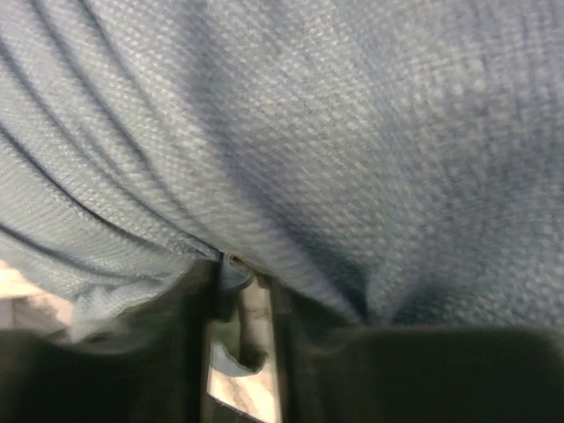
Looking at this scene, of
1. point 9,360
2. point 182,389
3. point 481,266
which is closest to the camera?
point 9,360

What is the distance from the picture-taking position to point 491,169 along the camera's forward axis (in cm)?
9.7

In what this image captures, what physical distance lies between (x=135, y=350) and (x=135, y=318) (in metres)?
0.029

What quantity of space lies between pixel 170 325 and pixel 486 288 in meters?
0.082

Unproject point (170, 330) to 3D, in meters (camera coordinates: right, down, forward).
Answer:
(-0.023, 0.024, 0.076)

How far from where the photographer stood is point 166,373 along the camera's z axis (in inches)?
2.68

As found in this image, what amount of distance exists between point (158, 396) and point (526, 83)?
0.103 metres

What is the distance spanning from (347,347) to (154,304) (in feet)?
0.212

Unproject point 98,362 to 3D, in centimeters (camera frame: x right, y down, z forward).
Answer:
(-2.1, 1.8, 4.3)

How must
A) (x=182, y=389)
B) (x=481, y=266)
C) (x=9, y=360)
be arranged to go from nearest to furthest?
(x=9, y=360) < (x=182, y=389) < (x=481, y=266)

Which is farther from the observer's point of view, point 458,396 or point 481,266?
point 481,266

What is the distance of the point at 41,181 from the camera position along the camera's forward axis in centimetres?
14.4

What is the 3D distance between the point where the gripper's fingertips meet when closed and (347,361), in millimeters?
112

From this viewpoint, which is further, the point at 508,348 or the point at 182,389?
the point at 182,389

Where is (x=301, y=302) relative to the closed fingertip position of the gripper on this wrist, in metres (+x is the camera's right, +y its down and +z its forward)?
(0.020, 0.003, -0.053)

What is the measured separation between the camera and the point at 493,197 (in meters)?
0.099

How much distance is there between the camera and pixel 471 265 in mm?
105

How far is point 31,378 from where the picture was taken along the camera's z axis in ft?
0.109

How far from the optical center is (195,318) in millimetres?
98

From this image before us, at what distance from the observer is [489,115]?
0.094 meters

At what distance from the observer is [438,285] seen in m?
0.107

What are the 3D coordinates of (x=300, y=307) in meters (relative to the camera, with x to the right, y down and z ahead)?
(0.004, 0.023, 0.092)

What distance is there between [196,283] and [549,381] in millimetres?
90

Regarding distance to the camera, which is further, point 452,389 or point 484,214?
point 484,214

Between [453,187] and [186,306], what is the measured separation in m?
0.073
